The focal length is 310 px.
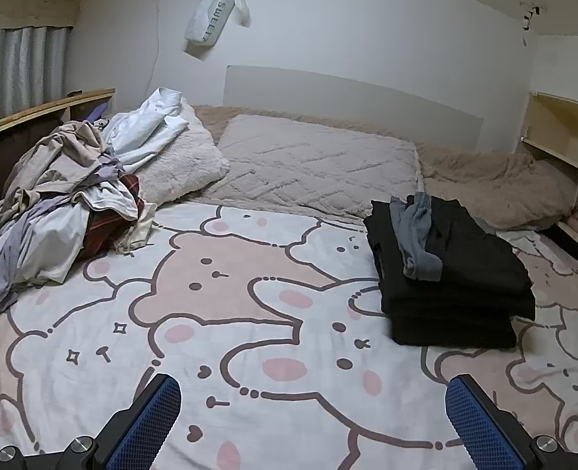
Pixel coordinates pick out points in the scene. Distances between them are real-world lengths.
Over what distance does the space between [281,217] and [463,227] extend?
459mm

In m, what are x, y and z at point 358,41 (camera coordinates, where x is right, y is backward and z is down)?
(0.256, -1.075, -0.797)

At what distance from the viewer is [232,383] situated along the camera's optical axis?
371mm

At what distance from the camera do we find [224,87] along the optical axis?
1.192 m

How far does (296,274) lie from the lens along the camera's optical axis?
613 millimetres

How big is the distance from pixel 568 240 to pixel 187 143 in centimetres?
137.2

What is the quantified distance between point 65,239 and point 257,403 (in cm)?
48.8

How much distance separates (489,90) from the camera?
3.590 ft

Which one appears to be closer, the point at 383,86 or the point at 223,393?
the point at 223,393

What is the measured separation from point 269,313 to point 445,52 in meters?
1.269

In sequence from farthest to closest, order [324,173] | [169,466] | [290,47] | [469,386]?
[290,47] > [324,173] > [169,466] > [469,386]

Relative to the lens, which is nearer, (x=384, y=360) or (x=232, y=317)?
(x=384, y=360)

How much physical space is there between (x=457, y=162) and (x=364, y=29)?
671 mm

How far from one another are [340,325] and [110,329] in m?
0.381

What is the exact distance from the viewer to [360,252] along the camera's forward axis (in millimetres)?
711

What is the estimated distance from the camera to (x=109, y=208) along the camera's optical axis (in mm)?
575

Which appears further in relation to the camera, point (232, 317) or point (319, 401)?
point (232, 317)

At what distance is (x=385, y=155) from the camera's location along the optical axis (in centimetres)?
93.2

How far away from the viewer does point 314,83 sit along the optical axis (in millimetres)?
1171

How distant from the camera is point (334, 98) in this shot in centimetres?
119.6

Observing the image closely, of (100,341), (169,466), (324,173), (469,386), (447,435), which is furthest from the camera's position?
(324,173)

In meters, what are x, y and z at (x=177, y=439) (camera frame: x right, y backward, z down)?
(-0.133, -0.283, 0.223)

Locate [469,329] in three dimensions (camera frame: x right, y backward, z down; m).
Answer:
(0.302, -0.446, 0.149)
